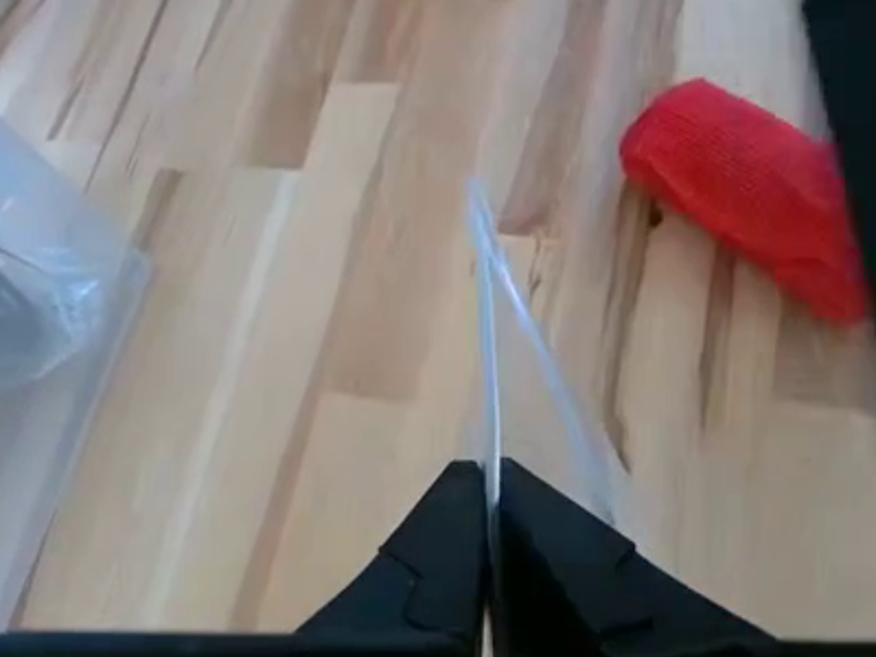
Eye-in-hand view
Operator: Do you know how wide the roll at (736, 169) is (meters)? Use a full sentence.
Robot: Side to side, the width of the roll at (736, 169) is about 0.053 m.
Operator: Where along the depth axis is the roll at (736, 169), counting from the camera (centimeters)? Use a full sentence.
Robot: The roll at (736, 169) is at a depth of 25.6 cm.
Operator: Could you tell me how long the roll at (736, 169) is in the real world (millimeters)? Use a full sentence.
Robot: The real-world length of the roll at (736, 169) comes to approximately 96 mm.
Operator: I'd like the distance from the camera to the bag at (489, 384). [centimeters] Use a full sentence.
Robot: The bag at (489, 384) lies at roughly 28.6 cm from the camera.
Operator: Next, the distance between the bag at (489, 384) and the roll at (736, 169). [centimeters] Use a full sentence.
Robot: The 3D distance between the bag at (489, 384) and the roll at (736, 169) comes to 12.1 cm.
